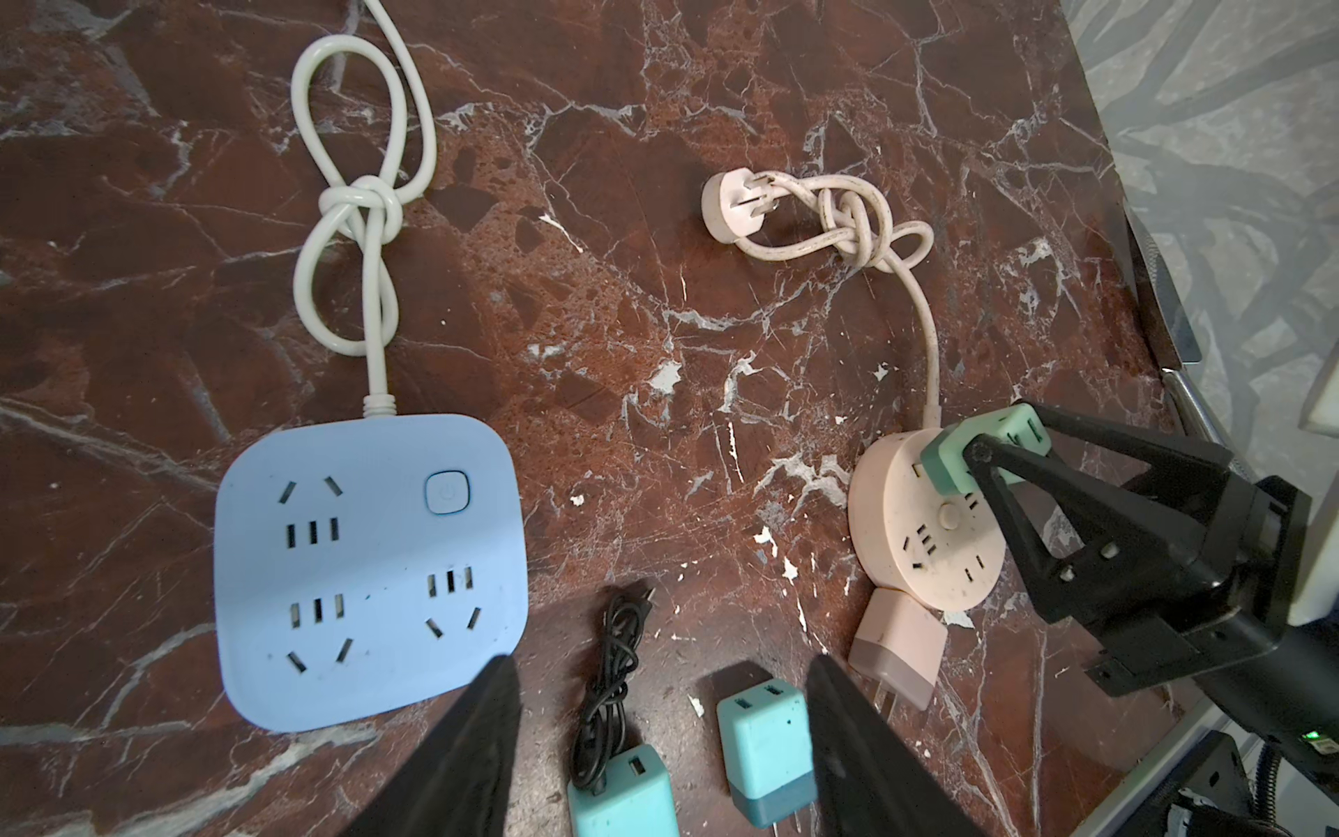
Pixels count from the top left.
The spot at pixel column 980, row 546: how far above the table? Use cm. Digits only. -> 2.8
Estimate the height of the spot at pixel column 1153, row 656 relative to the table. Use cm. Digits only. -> 12.4
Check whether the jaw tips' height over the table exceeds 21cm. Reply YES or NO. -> NO
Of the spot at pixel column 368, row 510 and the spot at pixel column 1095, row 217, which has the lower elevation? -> spot at pixel column 1095, row 217
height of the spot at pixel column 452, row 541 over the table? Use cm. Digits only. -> 3.1
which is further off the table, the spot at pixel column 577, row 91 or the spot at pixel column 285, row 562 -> spot at pixel column 285, row 562
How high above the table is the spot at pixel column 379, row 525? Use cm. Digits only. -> 3.1
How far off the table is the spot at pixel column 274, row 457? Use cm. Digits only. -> 3.0
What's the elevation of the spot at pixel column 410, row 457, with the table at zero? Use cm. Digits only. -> 3.1
